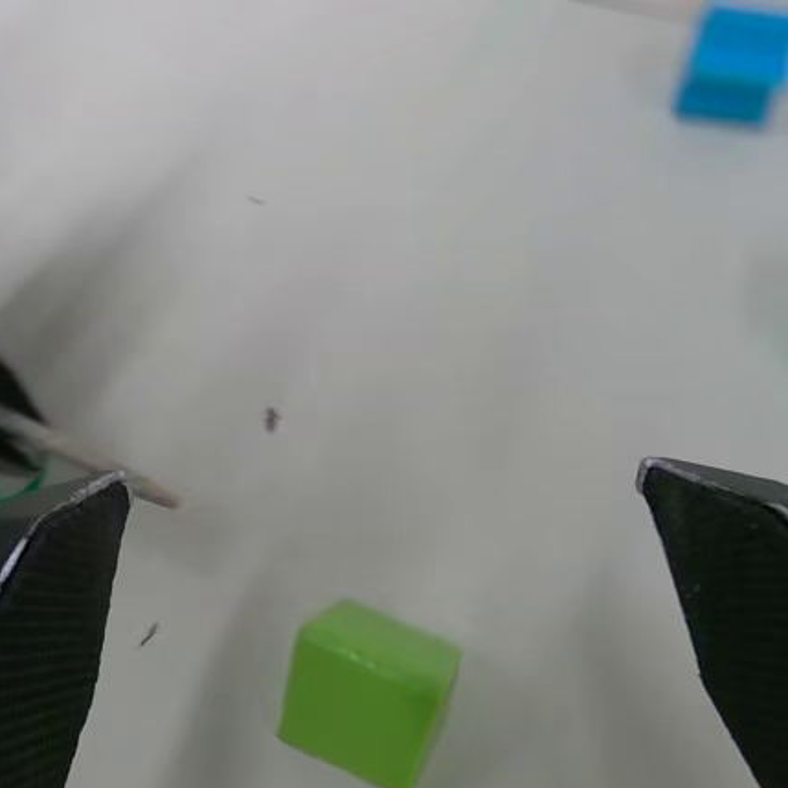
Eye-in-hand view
Q: If a tracker's offset is estimated x minus true x (rightward positive), and it put the estimate on the blue block at (x=741, y=59) when the truth was the light green block at (x=373, y=678), is the offset negative or positive?
A: Positive
Q: Applying a synthetic depth-of-field filter focused right near the lens, which would lose more detail, the light green block at (x=373, y=678) or the blue block at (x=741, y=59)?
A: The blue block
Q: If this photo were rotated 180 degrees, would the blue block at (x=741, y=59) end up right of centre?
A: No
